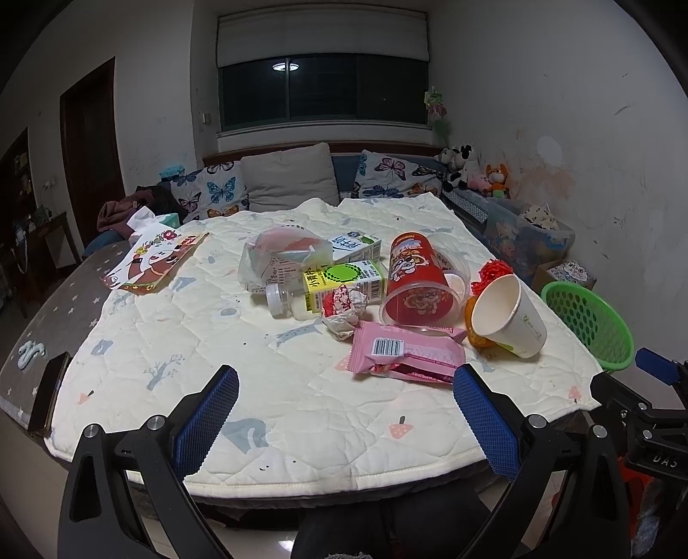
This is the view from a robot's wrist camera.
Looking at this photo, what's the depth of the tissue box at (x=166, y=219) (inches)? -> Roughly 23.9 inches from the viewpoint.
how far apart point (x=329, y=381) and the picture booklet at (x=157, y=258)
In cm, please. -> Just about 49.2 centimetres.
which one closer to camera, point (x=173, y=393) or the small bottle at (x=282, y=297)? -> Point (x=173, y=393) sits closer.
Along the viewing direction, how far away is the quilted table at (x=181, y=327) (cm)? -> 32.5 centimetres.
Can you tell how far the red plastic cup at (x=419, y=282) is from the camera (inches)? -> Approximately 10.1 inches.
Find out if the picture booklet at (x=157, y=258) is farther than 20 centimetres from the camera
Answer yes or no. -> yes
